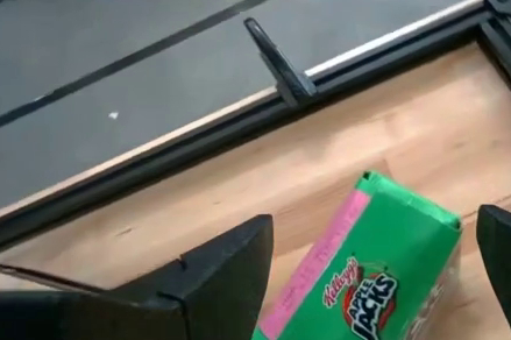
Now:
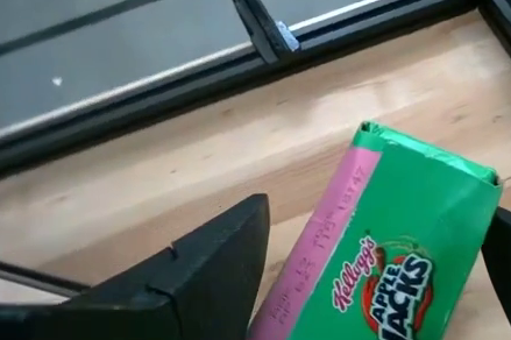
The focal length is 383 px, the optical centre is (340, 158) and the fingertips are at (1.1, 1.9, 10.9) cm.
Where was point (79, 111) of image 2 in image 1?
[136, 158]
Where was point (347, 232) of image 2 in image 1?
[339, 252]
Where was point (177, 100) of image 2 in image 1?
[217, 143]
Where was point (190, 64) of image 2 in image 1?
[225, 110]
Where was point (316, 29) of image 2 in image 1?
[331, 73]
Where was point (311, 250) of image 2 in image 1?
[313, 262]
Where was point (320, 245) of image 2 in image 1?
[320, 259]
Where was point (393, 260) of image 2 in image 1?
[368, 276]
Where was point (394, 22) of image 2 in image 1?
[400, 61]
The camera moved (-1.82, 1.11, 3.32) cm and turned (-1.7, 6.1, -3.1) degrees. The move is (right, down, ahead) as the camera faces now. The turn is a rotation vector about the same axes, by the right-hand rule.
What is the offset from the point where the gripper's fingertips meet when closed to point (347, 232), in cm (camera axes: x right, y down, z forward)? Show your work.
Same point in image 1: (339, 252)
Lens distortion: small
Without the rotation = (339, 252) rotated by (1.7, -6.1, 3.1) degrees = (293, 239)
Parallax in x = 293 - 347 = -54 px
Pixels from centre = 293 - 340 = -47 px
Depth = (focal length · move right - pixels from centre · move ahead) / parallax = (383 · (-1.82) - (-47) · 3.32) / (-54) = (-697.06 - (-156.04)) / (-54) = -541.02 / (-54) = 10.0 cm
Right of the camera = (x - centre x) · depth / focal length = (347 - 340) · 10.0 / 383 = 0.2 cm
Down from the camera = (y - centre y) · depth / focal length = (232 - 158) · 10.0 / 383 = 1.9 cm
From the fingertips = (right, down, depth) - fingertips = (0.2, 1.9, 10.0) - (1.1, 1.9, 10.9) = (-0.9, 0.0, -0.9) cm
Between the fingers? yes
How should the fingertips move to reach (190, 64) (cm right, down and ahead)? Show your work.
Same point in image 1: (225, 110)
Lens distortion: small
Without the rotation = (225, 110) rotated by (1.7, -6.1, 3.1) degrees = (182, 89)
Parallax in y = 89 - 64 = 25 px
Pixels from centre = 89 - 158 = -69 px
Depth = (focal length · move down - pixels from centre · move ahead) / parallax = (383 · 1.11 - (-69) · 3.32) / 25 = (425.13 - (-229.08)) / 25 = 654.21 / 25 = 26.2 cm
Right of the camera ≈ -10.4 cm
Down from the camera ≈ -6.5 cm
From the fingertips = (right, down, depth) - fingertips = (-10.4, -6.5, 26.2) - (1.1, 1.9, 10.9) = (-11.5, -8.4, 15.3) cm
Between the fingers? no
